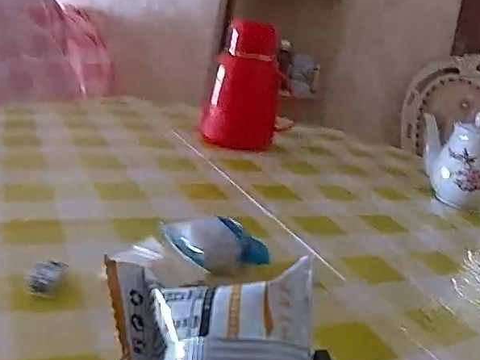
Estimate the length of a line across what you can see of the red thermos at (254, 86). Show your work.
Real size ≈ 12.2 cm
Edge pixels: (214, 79), (280, 92)
Apparent size = √((280 − 214)² + (92 − 79)²) = 67 px
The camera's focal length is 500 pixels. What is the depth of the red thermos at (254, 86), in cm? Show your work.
Distance from the camera = focal length × real size ÷ apparent size = 500 × 12.2 ÷ 67 = 91.0 cm
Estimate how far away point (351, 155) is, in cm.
100.4
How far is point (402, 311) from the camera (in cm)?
45.8
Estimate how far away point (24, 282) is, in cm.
39.0
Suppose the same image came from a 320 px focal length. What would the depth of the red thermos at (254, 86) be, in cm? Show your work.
Distance from the camera = focal length × real size ÷ apparent size = 320 × 12.2 ÷ 67 = 58.3 cm
